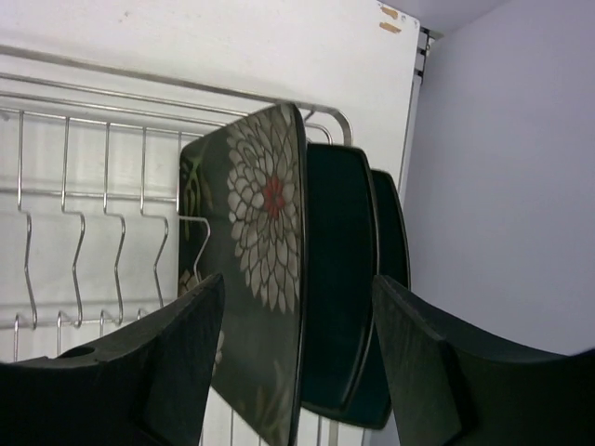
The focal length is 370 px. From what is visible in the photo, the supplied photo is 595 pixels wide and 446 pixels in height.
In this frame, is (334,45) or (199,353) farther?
(334,45)

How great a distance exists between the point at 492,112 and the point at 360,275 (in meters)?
0.306

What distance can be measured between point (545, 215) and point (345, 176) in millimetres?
237

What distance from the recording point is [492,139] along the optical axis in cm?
40.6

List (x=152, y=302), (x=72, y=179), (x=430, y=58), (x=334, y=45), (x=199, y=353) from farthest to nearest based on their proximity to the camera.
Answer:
(x=430, y=58) → (x=334, y=45) → (x=152, y=302) → (x=72, y=179) → (x=199, y=353)

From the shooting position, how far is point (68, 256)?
318 mm

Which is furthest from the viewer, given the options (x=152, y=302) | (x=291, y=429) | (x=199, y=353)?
(x=152, y=302)

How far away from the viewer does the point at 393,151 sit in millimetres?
459

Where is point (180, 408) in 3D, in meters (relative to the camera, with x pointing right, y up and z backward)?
(-0.032, -0.048, -0.094)

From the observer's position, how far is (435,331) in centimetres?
8.5

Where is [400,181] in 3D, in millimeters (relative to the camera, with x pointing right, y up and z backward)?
(127, 57, -474)

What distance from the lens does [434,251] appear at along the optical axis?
0.459 meters

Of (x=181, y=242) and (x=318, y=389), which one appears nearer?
(x=318, y=389)

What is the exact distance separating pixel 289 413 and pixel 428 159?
0.385 metres

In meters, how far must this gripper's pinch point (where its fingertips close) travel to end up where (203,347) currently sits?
0.047

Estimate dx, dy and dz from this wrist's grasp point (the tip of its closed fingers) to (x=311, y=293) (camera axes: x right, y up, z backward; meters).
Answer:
(0.008, -0.018, -0.076)

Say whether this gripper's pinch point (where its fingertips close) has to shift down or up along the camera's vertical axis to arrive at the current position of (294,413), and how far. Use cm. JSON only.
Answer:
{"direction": "down", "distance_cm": 8.0}

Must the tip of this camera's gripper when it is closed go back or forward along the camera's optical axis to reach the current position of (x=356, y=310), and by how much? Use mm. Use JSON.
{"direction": "forward", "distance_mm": 69}

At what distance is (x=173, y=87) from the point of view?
0.349 metres

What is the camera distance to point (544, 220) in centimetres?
34.3

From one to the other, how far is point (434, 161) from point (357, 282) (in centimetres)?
31.6

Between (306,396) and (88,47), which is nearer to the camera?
(306,396)

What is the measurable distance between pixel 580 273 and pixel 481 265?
0.320ft

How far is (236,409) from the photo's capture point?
0.784 ft

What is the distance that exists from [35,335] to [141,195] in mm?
149

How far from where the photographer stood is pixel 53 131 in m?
0.311

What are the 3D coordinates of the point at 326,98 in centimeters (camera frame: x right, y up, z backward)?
(2.8, 14.6, -41.7)
